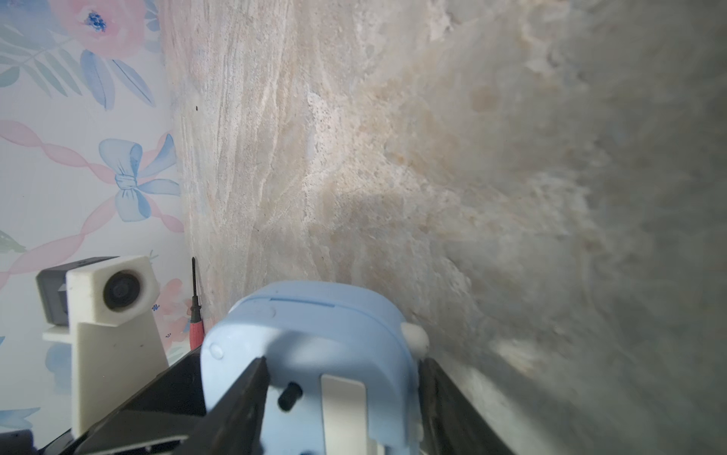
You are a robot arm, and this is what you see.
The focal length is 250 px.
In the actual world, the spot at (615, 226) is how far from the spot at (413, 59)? 85 millimetres
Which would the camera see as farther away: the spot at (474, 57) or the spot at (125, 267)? the spot at (125, 267)
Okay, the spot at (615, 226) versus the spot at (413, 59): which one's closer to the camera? the spot at (615, 226)
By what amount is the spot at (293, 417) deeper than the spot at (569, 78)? 24 millimetres
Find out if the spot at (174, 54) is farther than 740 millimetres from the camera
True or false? false
